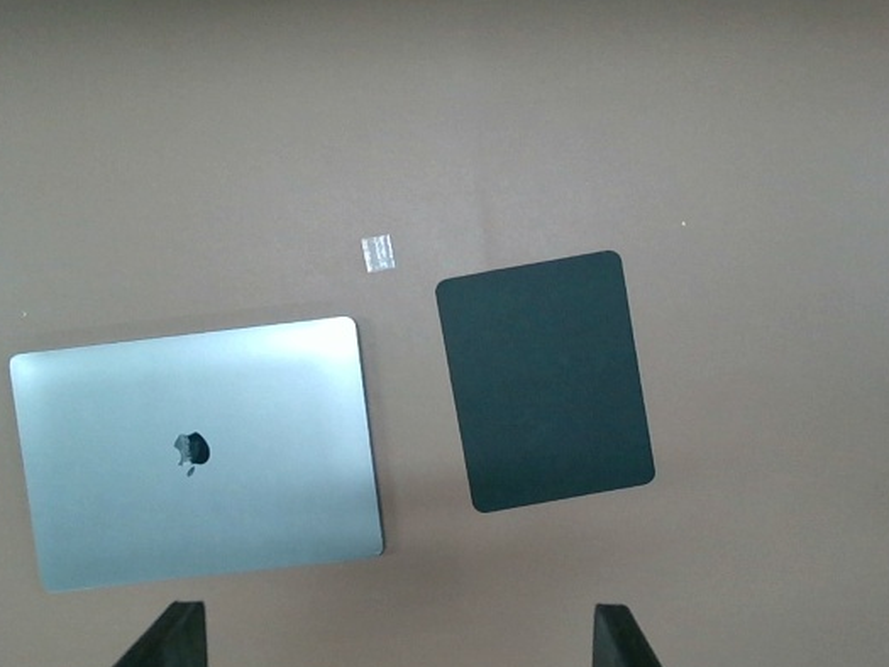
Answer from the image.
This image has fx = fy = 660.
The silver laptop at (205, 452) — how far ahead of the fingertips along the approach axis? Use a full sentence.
Measured along the approach axis, the fingertips are short of the silver laptop at (205, 452) by 40.2 cm.
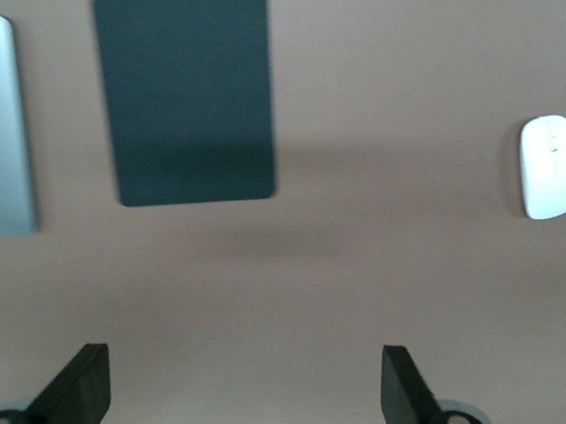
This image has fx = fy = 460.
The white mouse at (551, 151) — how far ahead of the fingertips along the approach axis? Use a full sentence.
Measured along the approach axis, the fingertips are short of the white mouse at (551, 151) by 31.9 cm.
